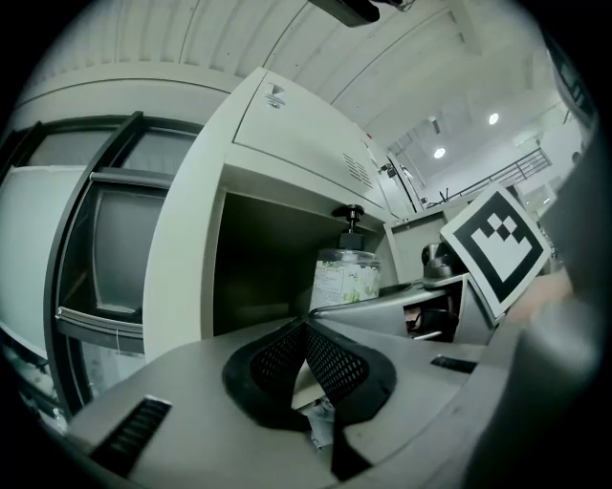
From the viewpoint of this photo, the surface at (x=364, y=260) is 12 centimetres away.
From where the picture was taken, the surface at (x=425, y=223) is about 19 centimetres away.
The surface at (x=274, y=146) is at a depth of 14 centimetres.
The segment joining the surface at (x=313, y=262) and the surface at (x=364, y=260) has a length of 30 centimetres.
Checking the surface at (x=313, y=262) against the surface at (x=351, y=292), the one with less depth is the surface at (x=351, y=292).
